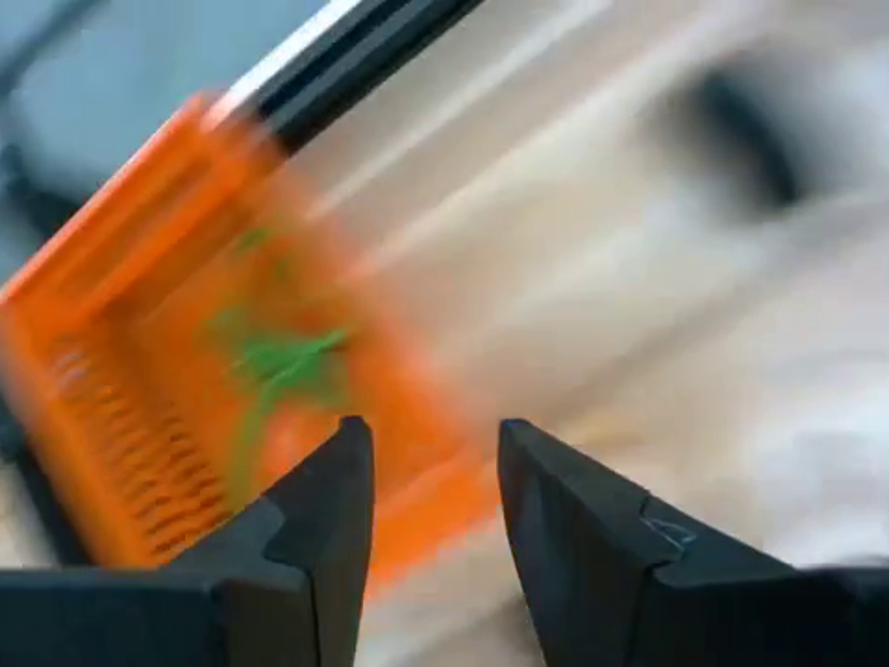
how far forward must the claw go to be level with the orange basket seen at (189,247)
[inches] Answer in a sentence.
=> The orange basket is 5.3 inches ahead.
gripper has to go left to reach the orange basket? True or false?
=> True.
